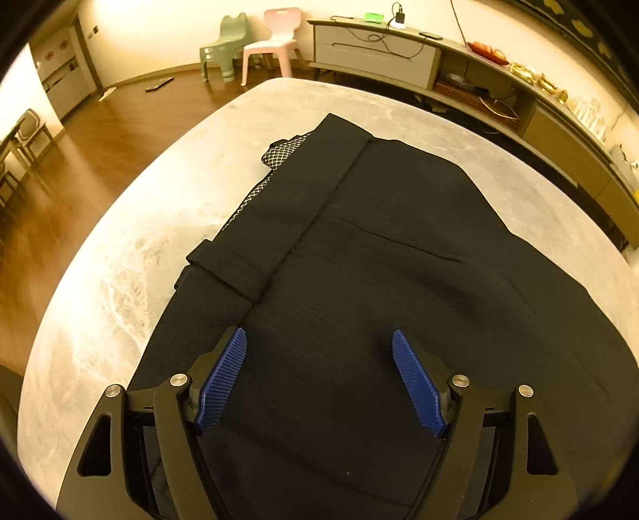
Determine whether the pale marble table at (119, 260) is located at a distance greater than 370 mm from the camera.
Nope
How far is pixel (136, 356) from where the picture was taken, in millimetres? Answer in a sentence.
Pixel (136, 356) lies at roughly 120 mm from the camera.
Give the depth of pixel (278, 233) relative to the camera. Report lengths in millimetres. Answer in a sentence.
Pixel (278, 233) appears at a camera distance of 145 mm.
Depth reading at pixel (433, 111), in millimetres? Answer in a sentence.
From the lens, pixel (433, 111) is about 1050 mm away.
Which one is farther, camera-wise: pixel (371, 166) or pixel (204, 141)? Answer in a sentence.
Depth comparison of pixel (371, 166) and pixel (204, 141): the farther is pixel (204, 141).
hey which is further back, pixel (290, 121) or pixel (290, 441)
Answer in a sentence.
When pixel (290, 121) and pixel (290, 441) are compared by camera distance, the farther is pixel (290, 121).
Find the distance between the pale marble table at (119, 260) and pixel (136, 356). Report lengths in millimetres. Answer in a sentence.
The straight-line distance between the pale marble table at (119, 260) and pixel (136, 356) is 83 mm.
